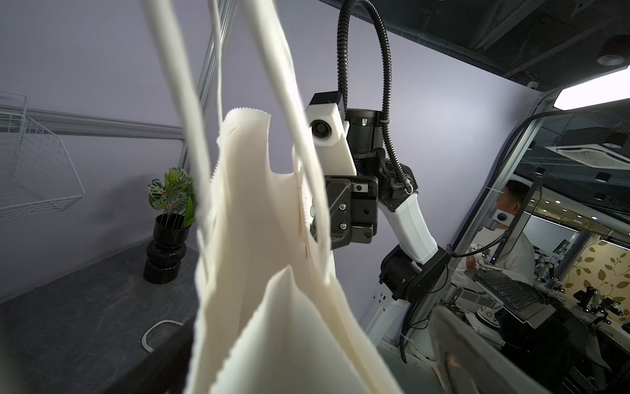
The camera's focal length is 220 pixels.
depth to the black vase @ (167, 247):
0.644 m
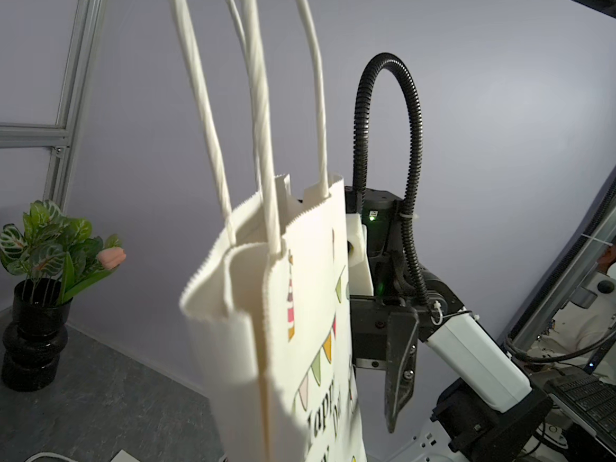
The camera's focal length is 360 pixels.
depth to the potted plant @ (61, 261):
0.618 m
